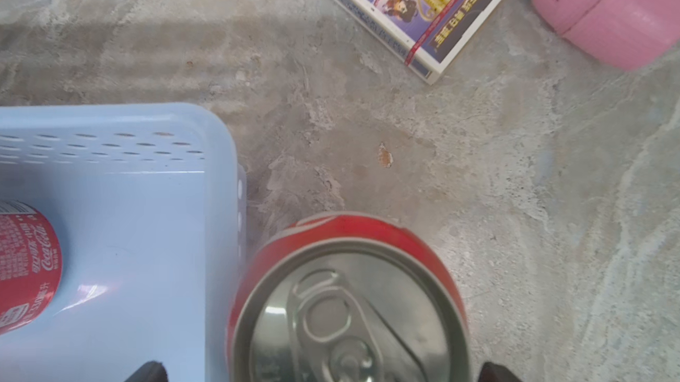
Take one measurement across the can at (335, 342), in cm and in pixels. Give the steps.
Physical size ≈ 5.6 cm
Edge pixels: (227, 342), (468, 342)
Size in pixels = 468 - 227 = 241 px
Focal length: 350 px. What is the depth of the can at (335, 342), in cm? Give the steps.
Depth = focal length * physical size / size in pixels = 350 * 5.6 / 241 = 8.1 cm
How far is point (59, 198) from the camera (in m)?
0.197
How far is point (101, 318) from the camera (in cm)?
19.3
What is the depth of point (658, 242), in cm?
18.8
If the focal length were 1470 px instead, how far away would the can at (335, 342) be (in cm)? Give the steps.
Depth = focal length * physical size / size in pixels = 1470 * 5.6 / 241 = 34.2 cm
